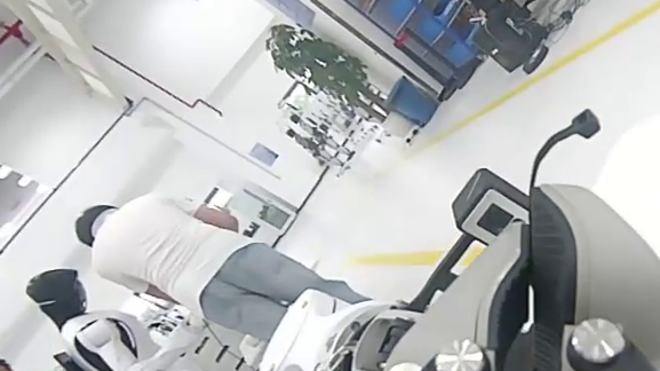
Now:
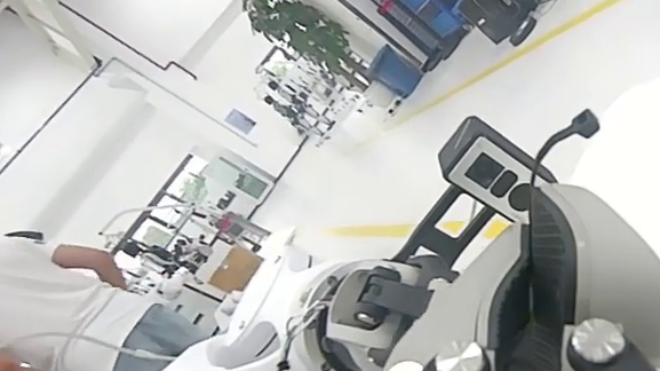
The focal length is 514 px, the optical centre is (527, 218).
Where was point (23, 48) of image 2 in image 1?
[60, 91]
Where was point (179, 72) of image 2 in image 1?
[205, 109]
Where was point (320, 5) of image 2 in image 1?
[340, 41]
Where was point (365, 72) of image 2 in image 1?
[383, 103]
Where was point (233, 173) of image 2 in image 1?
[257, 205]
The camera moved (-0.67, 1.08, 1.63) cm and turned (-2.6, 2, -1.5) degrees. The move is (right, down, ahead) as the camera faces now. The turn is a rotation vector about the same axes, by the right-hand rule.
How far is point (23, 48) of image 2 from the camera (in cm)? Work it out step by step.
Match in image 1: (60, 91)
Lens distortion: small
With the camera's turn undone = (60, 91) rotated by (2.6, -2, 1.5) degrees = (24, 48)
Parallax in x = 24 − 23 = 1 px, too small to triangulate
Depth ≈ 569.1 cm
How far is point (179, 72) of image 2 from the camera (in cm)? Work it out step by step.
Match in image 1: (205, 109)
Lens distortion: small
With the camera's turn undone = (205, 109) rotated by (2.6, -2, 1.5) degrees = (179, 73)
Parallax in y = 73 − 72 = 1 px, too small to triangulate
Depth ≈ 599.9 cm
